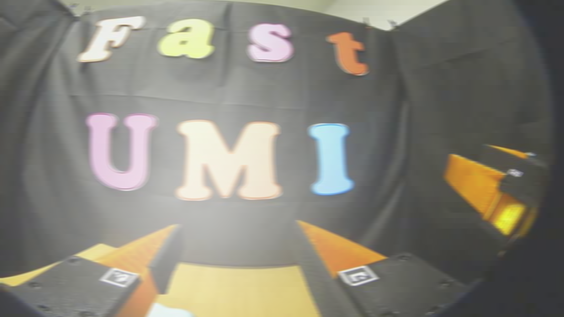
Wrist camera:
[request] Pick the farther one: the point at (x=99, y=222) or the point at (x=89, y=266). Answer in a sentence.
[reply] The point at (x=99, y=222) is farther.
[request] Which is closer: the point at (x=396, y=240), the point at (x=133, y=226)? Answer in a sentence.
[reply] The closer one is the point at (x=133, y=226).
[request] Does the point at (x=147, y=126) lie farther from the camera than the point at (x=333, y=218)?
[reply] no
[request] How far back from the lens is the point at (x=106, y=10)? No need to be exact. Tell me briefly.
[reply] Roughly 534 millimeters.
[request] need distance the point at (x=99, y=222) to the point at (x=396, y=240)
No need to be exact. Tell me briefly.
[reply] About 1259 millimeters.
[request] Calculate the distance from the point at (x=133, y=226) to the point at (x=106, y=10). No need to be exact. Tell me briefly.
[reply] roughly 1204 millimeters
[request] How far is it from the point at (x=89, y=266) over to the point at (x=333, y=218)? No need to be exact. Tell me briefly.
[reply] Roughly 785 millimeters.
